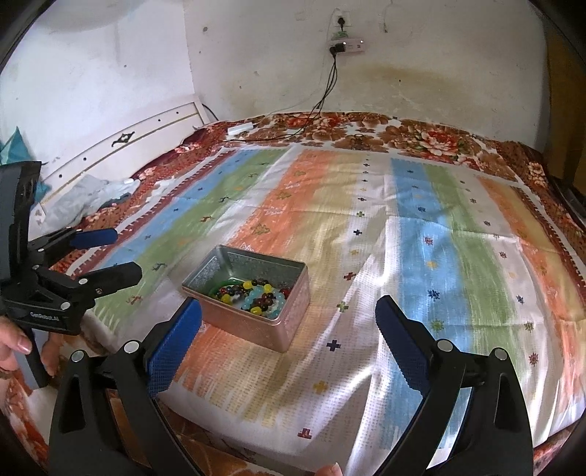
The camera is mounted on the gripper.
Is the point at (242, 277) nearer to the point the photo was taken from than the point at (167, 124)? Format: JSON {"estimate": true}
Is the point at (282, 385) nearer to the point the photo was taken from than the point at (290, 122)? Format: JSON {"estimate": true}
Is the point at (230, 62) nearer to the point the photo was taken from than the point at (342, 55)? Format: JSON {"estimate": false}
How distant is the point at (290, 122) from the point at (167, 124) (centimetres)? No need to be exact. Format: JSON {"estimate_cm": 70}
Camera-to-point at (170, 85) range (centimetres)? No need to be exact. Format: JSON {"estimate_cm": 97}
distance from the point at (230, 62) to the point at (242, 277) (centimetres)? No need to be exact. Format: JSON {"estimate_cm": 130}
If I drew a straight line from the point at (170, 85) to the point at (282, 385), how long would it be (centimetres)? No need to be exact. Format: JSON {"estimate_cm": 152}
